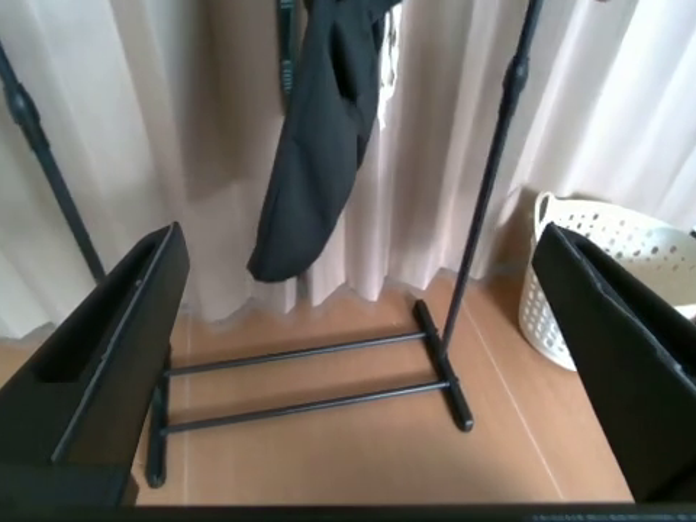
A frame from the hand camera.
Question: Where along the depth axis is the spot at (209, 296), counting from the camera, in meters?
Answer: Its depth is about 1.330 m.

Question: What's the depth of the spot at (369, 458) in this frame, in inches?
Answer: I'd say 45.6 in.

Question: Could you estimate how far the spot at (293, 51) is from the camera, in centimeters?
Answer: 92.5 cm, roughly.

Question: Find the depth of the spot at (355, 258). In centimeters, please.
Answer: Maybe 140.5 cm.

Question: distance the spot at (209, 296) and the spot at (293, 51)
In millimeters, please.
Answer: It comes to 714 mm.

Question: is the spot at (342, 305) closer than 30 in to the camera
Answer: No

